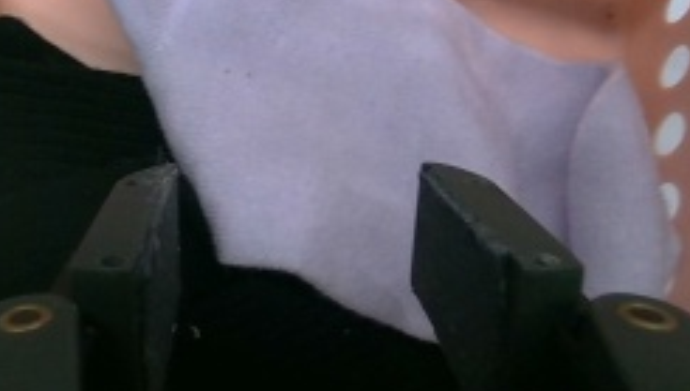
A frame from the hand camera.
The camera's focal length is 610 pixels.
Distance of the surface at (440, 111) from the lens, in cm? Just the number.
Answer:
13.1
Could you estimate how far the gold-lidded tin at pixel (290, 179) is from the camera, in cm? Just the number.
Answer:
Gold-lidded tin not found.
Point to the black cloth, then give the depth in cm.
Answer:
(4, 167), 11.2 centimetres
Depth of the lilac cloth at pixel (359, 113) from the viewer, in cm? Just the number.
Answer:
12.9
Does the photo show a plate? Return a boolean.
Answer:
False
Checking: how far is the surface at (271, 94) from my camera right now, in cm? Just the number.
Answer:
12.6
